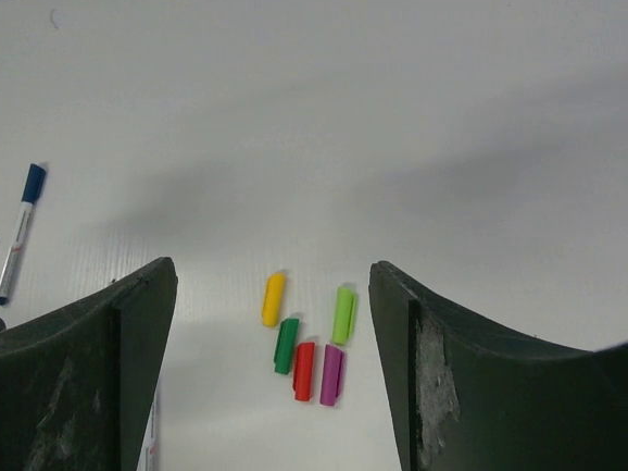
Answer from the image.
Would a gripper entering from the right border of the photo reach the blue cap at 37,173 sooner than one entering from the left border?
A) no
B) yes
A)
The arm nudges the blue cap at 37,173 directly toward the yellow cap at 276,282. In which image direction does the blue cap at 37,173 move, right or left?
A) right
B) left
A)
